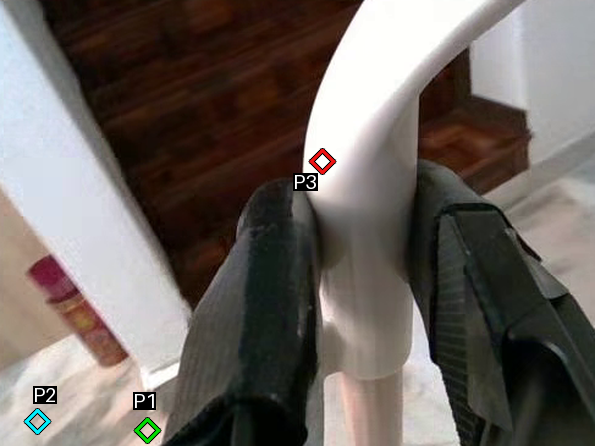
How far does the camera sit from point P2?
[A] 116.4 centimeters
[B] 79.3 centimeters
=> [A] 116.4 centimeters
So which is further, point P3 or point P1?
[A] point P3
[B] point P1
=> [B] point P1
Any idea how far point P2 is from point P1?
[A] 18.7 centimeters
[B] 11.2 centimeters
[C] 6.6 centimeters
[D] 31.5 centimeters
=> [D] 31.5 centimeters
